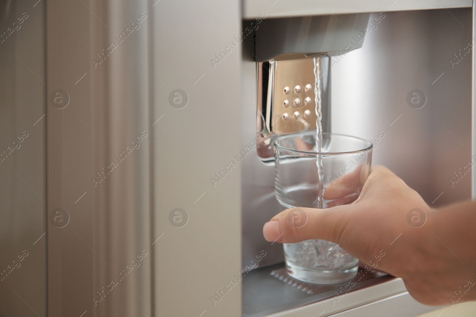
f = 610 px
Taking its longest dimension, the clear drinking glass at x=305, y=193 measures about eleven centimetres.
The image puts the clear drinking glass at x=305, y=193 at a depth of forty-six centimetres.
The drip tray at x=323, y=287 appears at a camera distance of forty-five centimetres.
